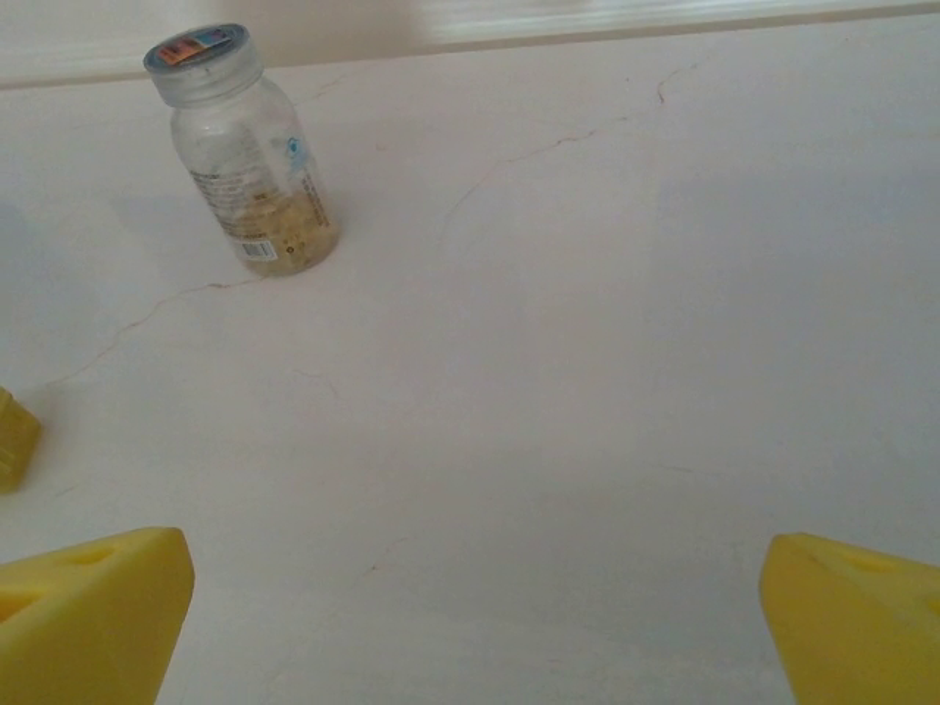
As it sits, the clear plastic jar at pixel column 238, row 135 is 0.10 metres tall.
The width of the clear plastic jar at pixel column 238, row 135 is 0.05 metres.
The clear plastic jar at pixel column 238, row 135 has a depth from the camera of 0.22 metres.
